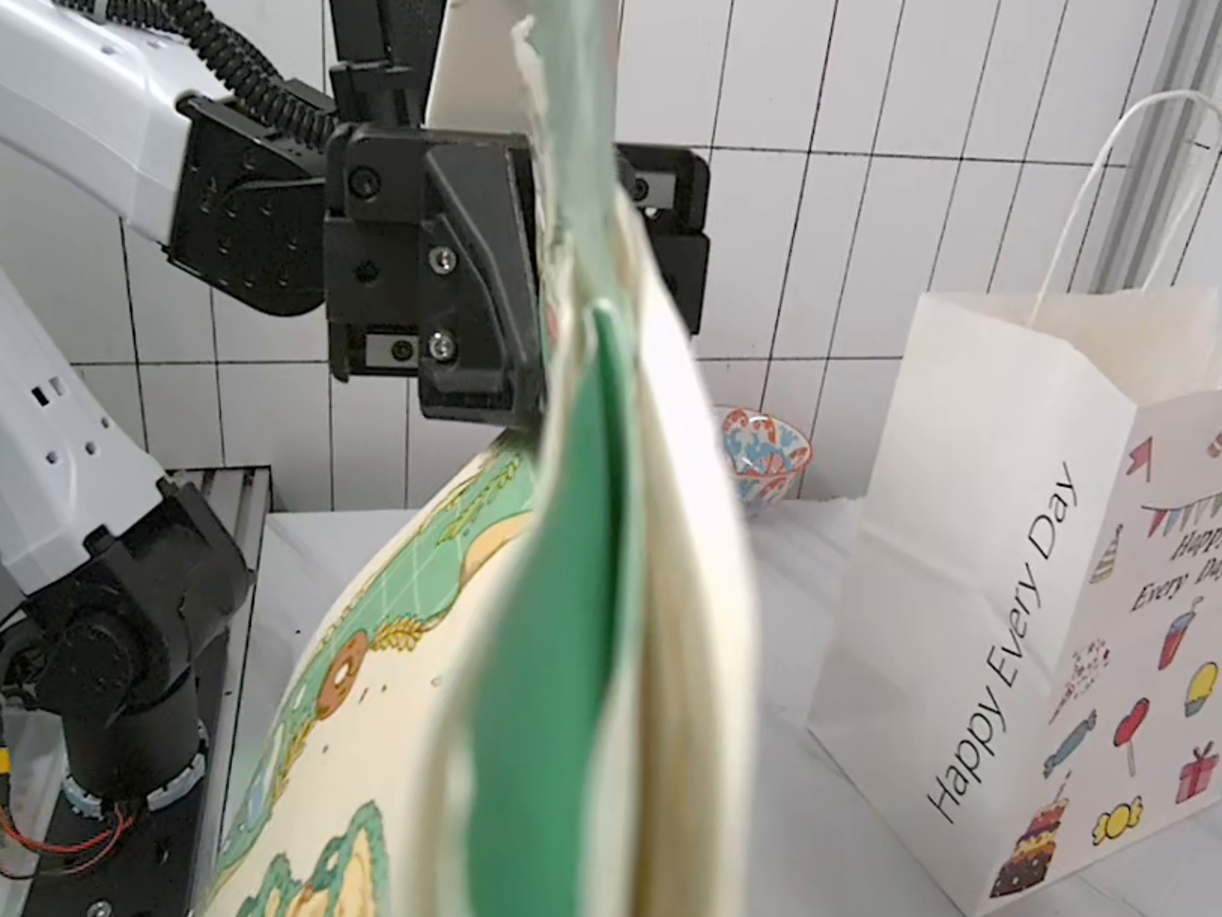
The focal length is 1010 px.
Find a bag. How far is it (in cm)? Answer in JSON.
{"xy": [1069, 581], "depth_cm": 44.3}
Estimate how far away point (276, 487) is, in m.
0.805
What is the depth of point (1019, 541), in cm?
47.2
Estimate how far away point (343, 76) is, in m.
0.324
